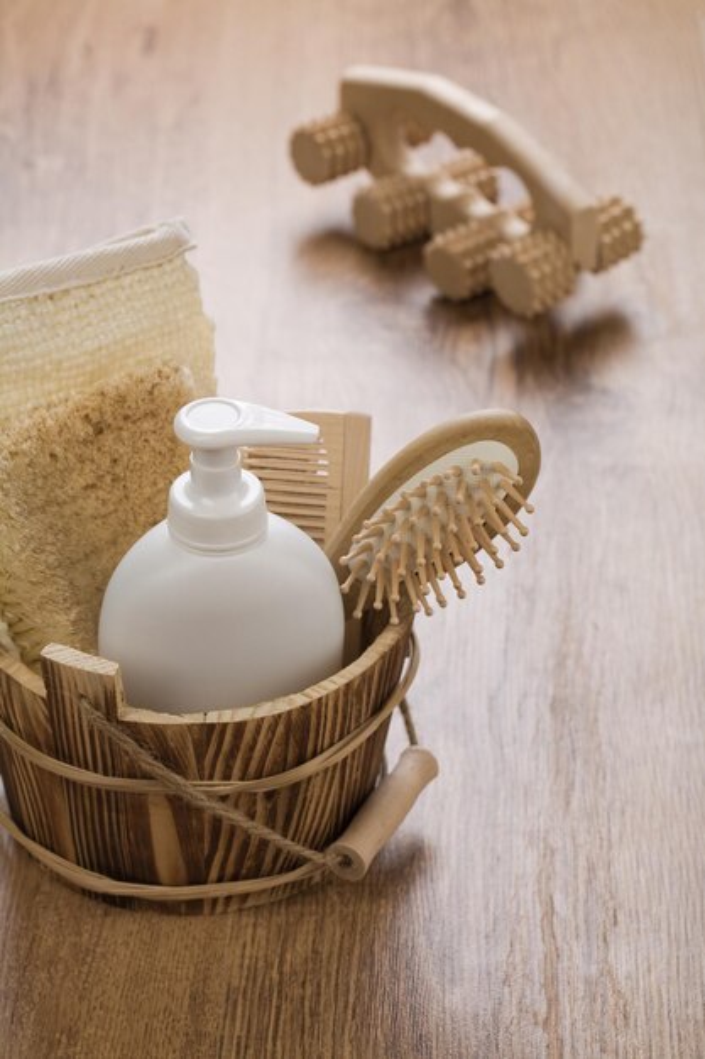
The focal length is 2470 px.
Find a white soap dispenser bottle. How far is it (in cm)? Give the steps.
Position in the image: (224, 581)
Edge pixels: (207, 709), (244, 405)
Size in pixels = sqrt((244 - 207)^2 + (709 - 405)^2) = 306 px
Actual size ≈ 10.9 cm
Depth = focal length * actual size / size in pixels = 2470 * 10.9 / 306 = 88.0 cm
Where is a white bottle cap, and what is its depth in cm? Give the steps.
Position in the image: (220, 474)
Edge pixels: (198, 550), (249, 405)
Size in pixels = sqrt((249 - 198)^2 + (550 - 405)^2) = 154 px
Actual size ≈ 5.4 cm
Depth = focal length * actual size / size in pixels = 2470 * 5.4 / 154 = 86.6 cm
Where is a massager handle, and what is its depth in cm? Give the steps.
Position in the image: (472, 131)
Edge pixels: (344, 76), (594, 219)
Size in pixels = sqrt((594 - 344)^2 + (219 - 76)^2) = 288 px
Actual size ≈ 15.9 cm
Depth = focal length * actual size / size in pixels = 2470 * 15.9 / 288 = 136.4 cm
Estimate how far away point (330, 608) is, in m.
0.90
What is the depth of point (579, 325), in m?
1.32
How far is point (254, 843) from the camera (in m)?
0.92
